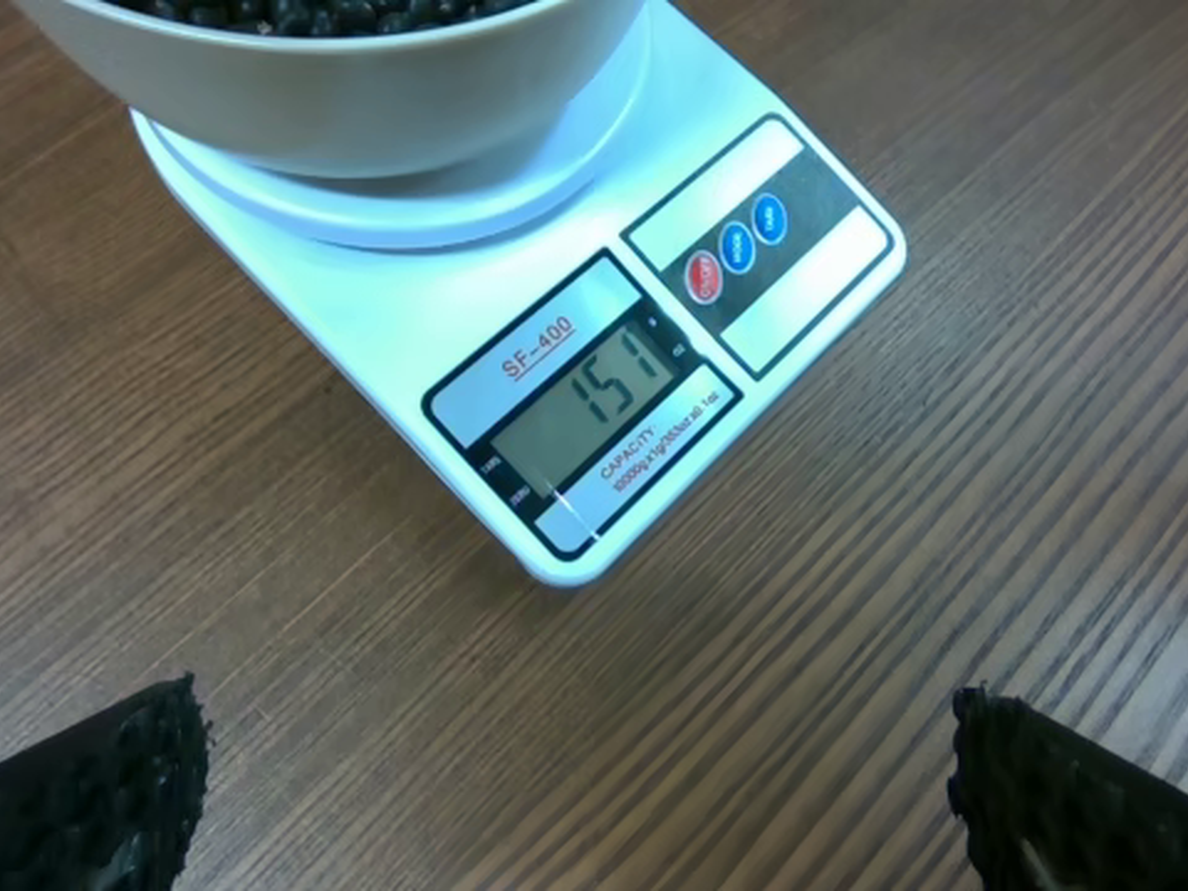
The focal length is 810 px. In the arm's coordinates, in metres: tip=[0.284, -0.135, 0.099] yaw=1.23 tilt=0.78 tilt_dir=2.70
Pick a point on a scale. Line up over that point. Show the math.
Scale: at (575, 295)
Where the gripper would land: (548, 720)
Offset right in the image ≈ 0.003 m
Offset up in the image ≈ 0.107 m
Image right, in the arm's axes = (cos(yaw), sin(yaw)) = (cos(1.23), sin(1.23)) = (0.334, 0.942)
Image up, in the arm's axes = (-sin(yaw), cos(yaw)) = (-0.942, 0.334)
Move = offset right · image right + offset up · image up = 0.003 · (0.334, 0.942) + 0.107 · (-0.942, 0.334) = (-0.100, 0.039) m
Goal = tip + move = (0.284, -0.135) + (-0.100, 0.039) = (0.184, -0.096) m
Length of the move = √((-0.100)² + 0.039²) = 0.107 m
Lined up before moving (within 0.02 m)? 0.107 ≥ 0.02, so no
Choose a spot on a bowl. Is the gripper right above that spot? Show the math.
Bowl: at (327, 107)
Where the gripper would land: (548, 720)
Offset right in the image ≈ -0.047 m
Offset up in the image ≈ 0.106 m
Image right, in the arm's axes = (cos(yaw), sin(yaw)) = (cos(1.23), sin(1.23)) = (0.334, 0.942)
Image up, in the arm's axes = (-sin(yaw), cos(yaw)) = (-0.942, 0.334)
Move = offset right · image right + offset up · image up = -0.047 · (0.334, 0.942) + 0.106 · (-0.942, 0.334) = (-0.116, -0.009) m
Goal = tip + move = (0.284, -0.135) + (-0.116, -0.009) = (0.168, -0.144) m
Length of the move = √((-0.116)² + (-0.009)²) = 0.116 m
Lined up (within 0.02 m)? 0.116 ≥ 0.02, so no
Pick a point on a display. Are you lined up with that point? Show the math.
Display: at (612, 382)
Where the gripper would land: (548, 720)
Offset right in the image ≈ 0.014 m
Offset up in the image ≈ 0.084 m
Image right, in the arm's axes = (cos(yaw), sin(yaw)) = (cos(1.23), sin(1.23)) = (0.334, 0.942)
Image up, in the arm's axes = (-sin(yaw), cos(yaw)) = (-0.942, 0.334)
Move = offset right · image right + offset up · image up = 0.014 · (0.334, 0.942) + 0.084 · (-0.942, 0.334) = (-0.074, 0.041) m
Goal = tip + move = (0.284, -0.135) + (-0.074, 0.041) = (0.210, -0.094) m
Length of the move = √((-0.074)² + 0.041²) = 0.085 m
Lined up (within 0.02 m)? 0.085 ≥ 0.02, so no
